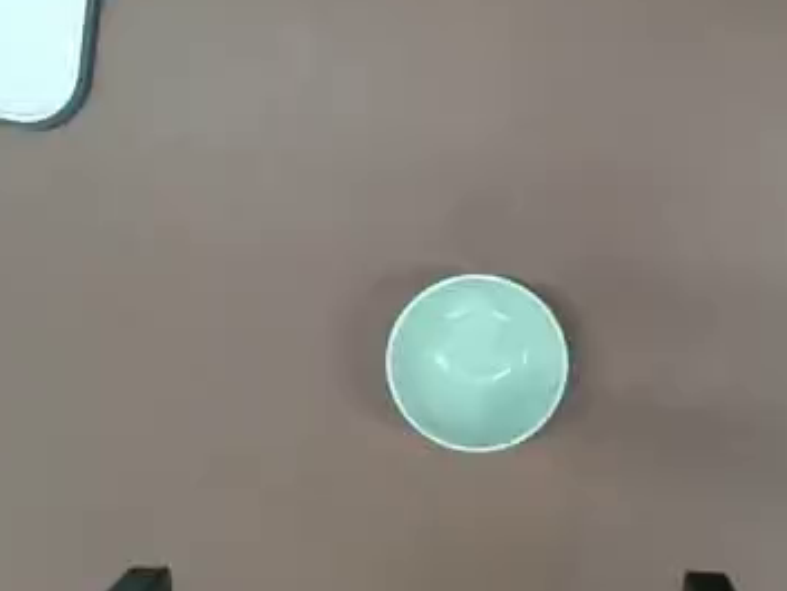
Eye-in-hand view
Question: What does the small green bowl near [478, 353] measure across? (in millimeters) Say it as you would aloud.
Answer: one hundred twenty-seven millimetres

